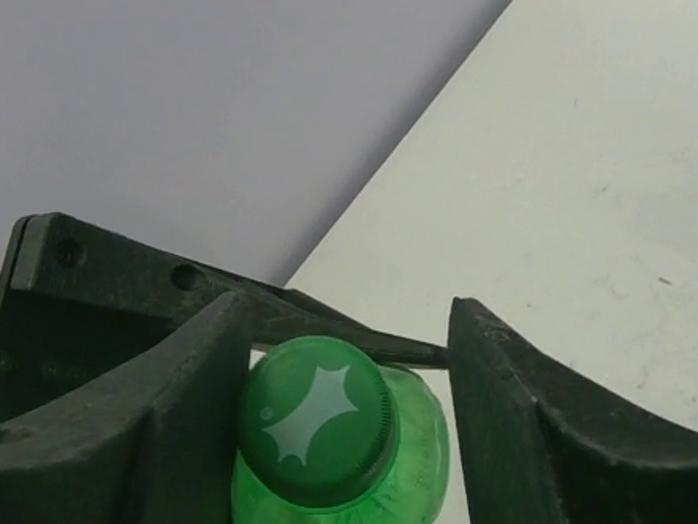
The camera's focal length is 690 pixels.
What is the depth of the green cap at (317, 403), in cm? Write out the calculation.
Real span ~ 3.1 cm
Edge pixels: (317, 336), (317, 507)
Span in the image = 507 - 336 = 171 px
Distance = focal length * real span / span in the image = 690 * 3.1 / 171 = 12.5 cm
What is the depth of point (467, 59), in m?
0.92
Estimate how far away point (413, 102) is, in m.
0.91
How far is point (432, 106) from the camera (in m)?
0.91
